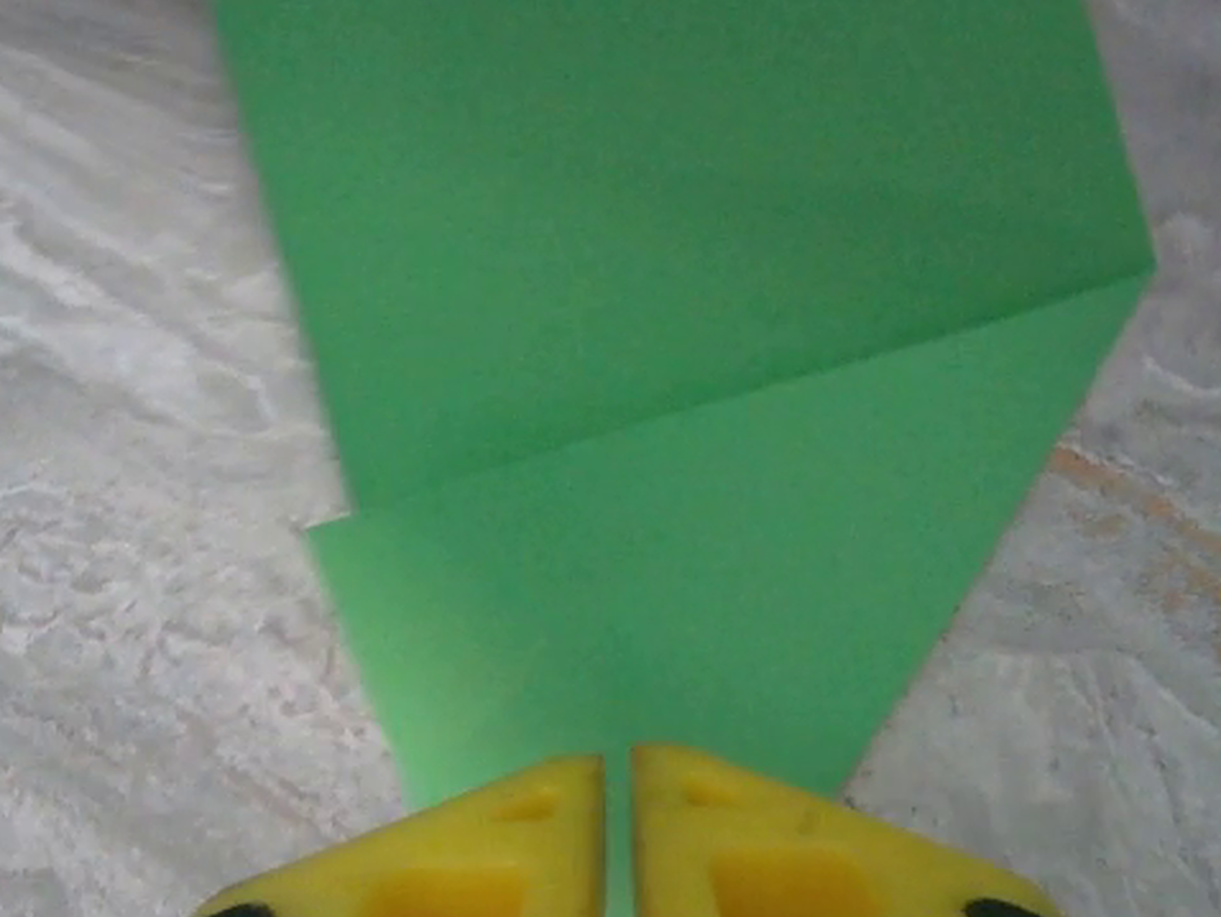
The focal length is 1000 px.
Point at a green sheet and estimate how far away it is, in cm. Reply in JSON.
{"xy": [693, 174], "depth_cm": 12.0}
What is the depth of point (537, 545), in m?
0.12
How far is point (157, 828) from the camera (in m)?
0.14
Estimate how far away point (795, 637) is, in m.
0.12
